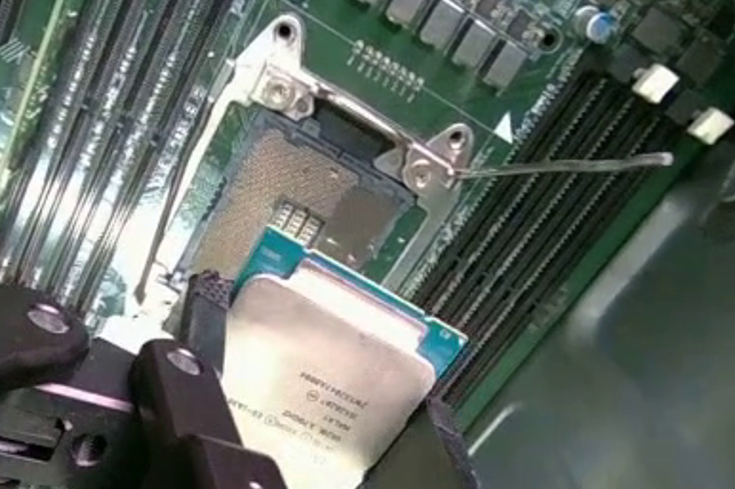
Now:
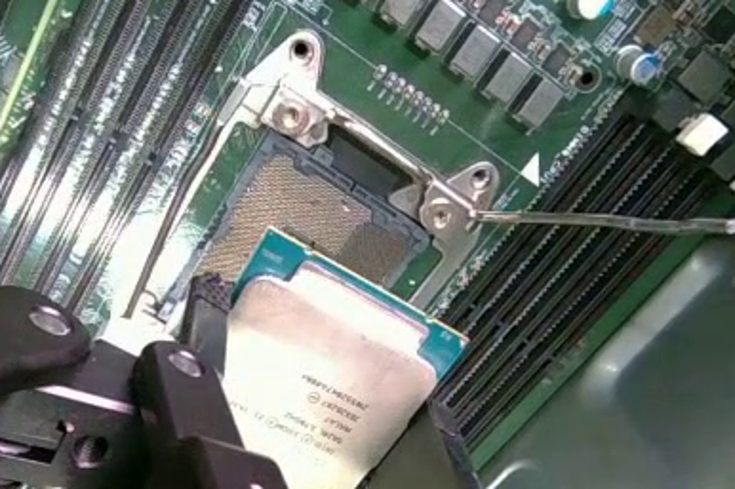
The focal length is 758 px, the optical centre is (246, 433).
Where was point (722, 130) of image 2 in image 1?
[673, 78]
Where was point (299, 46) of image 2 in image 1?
[283, 28]
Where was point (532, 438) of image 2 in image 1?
[524, 381]
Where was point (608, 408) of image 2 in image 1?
[592, 350]
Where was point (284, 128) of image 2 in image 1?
[273, 104]
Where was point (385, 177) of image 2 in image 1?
[369, 144]
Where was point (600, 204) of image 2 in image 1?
[570, 156]
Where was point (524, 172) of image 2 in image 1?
[497, 130]
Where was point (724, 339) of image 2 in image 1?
[693, 274]
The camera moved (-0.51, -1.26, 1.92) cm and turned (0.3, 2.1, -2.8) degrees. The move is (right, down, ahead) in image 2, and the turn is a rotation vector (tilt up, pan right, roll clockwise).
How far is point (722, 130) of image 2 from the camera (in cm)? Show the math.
In image 1: (673, 78)
Lens distortion: too large to triangulate
Estimated depth ≈ 16.8 cm
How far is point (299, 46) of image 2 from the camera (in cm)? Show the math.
In image 1: (283, 28)
Lens distortion: small
Without the rotation = (283, 28) rotated by (-0.3, -2.1, 2.8) degrees = (275, 35)
Shift in x = 275 − 299 = -24 px
Pixels from centre = 275 − 246 = 29 px
Depth = (focal length × move right − pixels from centre × move ahead) ÷ shift = (758 × (-0.51) − 29 × 1.92) ÷ (-24) = (-386.58 − 55.68) ÷ (-24) = -442.26 ÷ (-24) = 18.4 cm
